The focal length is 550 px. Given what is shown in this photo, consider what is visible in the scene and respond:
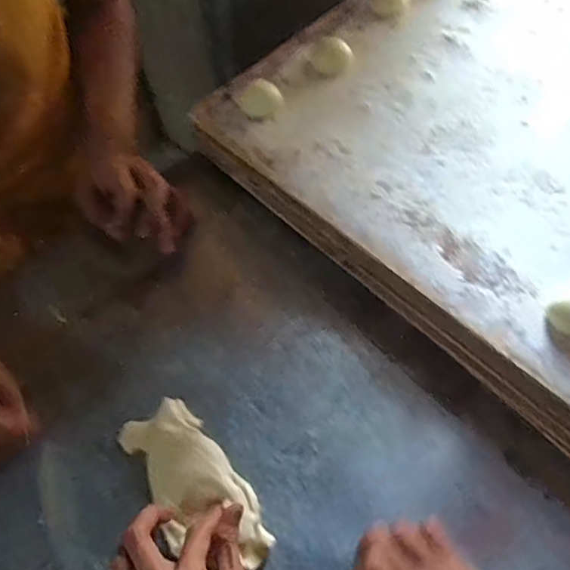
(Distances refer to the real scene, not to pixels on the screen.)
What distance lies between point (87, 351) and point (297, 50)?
427mm

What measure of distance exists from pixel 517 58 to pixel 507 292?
0.315 meters

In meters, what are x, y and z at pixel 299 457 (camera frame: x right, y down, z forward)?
(0.012, 0.148, 0.478)

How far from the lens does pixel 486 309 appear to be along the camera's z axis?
0.474 meters

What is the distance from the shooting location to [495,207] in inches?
20.76

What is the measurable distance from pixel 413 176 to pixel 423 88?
0.132 m

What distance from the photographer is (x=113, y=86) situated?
0.722 meters

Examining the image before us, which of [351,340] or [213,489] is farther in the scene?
[351,340]

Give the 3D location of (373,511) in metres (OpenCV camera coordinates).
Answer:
(0.072, 0.184, 0.450)

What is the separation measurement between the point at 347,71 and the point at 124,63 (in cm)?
29.3

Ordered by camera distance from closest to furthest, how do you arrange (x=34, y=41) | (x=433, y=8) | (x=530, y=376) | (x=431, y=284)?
(x=530, y=376)
(x=431, y=284)
(x=34, y=41)
(x=433, y=8)

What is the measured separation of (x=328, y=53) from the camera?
0.655 meters

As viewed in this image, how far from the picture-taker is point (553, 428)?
0.449 m

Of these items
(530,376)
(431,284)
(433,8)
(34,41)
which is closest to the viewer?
(530,376)

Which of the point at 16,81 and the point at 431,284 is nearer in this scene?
the point at 431,284

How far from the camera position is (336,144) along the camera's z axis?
1.932ft

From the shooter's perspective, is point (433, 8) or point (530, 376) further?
point (433, 8)

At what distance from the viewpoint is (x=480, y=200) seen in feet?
1.750

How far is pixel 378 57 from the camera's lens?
0.652 meters

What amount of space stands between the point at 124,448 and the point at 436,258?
327mm

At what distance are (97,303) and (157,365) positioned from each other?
105mm

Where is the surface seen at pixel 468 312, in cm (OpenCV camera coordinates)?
(15.7, 2.3, 47.4)

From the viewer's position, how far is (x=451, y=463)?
46.7cm
